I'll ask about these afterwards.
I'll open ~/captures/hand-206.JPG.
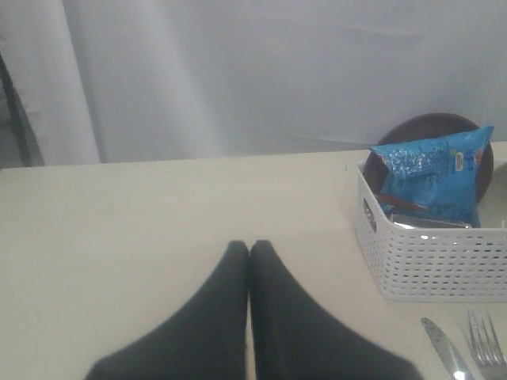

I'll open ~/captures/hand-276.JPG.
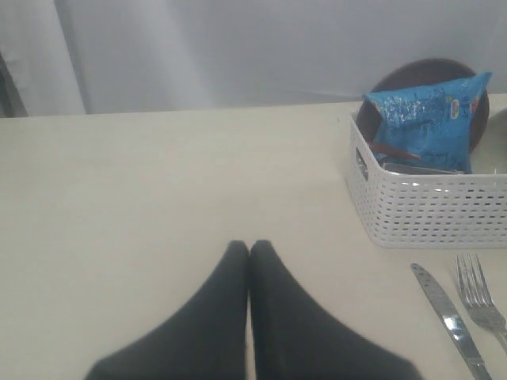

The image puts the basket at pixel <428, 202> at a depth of 36 centimetres.
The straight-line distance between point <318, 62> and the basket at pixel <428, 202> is 51 centimetres.
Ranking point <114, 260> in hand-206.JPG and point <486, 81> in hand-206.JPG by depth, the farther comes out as point <486, 81> in hand-206.JPG.
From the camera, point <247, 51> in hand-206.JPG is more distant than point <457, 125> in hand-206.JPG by 36 centimetres.
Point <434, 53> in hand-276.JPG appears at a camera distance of 81 centimetres.
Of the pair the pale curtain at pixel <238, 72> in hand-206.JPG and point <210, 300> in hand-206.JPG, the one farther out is the pale curtain at pixel <238, 72> in hand-206.JPG.
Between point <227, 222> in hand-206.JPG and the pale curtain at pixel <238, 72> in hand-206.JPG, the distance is 39 centimetres.
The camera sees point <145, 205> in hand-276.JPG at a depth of 44 centimetres.
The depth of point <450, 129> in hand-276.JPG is 40 centimetres.
